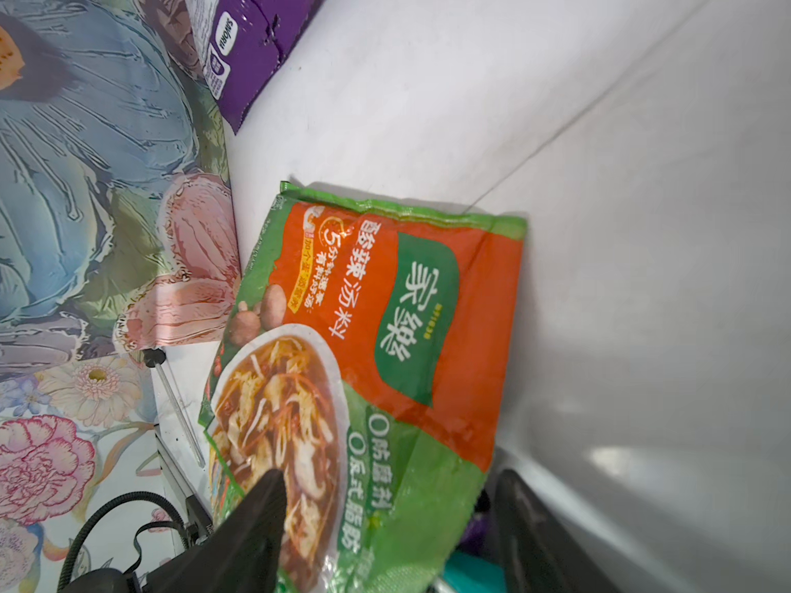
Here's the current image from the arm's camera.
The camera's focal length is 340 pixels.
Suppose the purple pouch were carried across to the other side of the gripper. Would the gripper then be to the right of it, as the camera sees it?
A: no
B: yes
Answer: A
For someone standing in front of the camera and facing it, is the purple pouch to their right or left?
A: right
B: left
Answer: A
